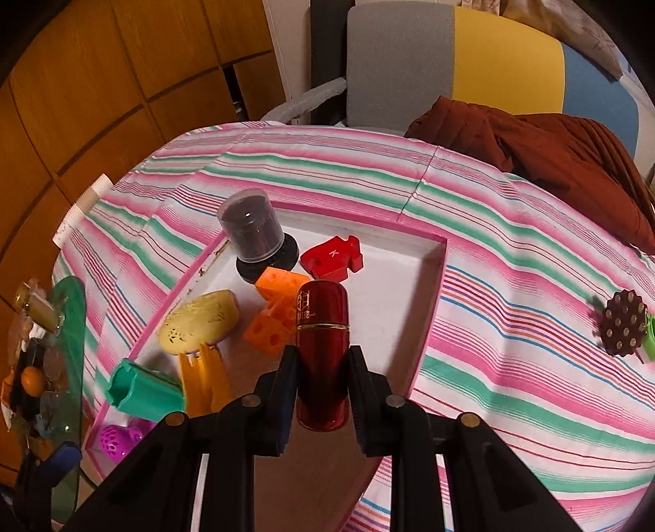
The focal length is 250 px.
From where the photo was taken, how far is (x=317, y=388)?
10.4 cm

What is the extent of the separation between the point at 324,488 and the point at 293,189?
0.953ft

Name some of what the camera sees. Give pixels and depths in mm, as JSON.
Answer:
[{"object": "glossy red metal cylinder", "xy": [322, 348], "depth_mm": 108}, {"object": "pink-rimmed white tray", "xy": [426, 286], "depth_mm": 181}, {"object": "orange holed plastic blocks", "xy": [274, 315], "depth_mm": 164}]

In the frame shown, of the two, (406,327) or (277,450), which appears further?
(406,327)

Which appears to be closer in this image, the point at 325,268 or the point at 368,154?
the point at 325,268

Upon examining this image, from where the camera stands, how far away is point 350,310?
181mm

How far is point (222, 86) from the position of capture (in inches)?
29.60

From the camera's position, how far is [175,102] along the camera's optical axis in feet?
2.02

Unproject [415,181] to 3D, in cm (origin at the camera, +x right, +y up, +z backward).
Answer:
(10.6, 11.9, -25.6)

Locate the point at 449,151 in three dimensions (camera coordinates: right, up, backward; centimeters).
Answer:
(18.3, 19.3, -29.1)

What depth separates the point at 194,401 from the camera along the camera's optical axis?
13.1 centimetres

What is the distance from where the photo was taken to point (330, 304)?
0.378 feet

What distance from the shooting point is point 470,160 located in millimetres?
276

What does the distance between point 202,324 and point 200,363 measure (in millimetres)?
29

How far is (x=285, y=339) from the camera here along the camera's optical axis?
0.16 meters

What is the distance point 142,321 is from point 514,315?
13.77 inches

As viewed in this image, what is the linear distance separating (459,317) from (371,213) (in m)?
0.13

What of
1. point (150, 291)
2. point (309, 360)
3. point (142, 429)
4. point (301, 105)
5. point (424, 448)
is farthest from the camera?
point (301, 105)
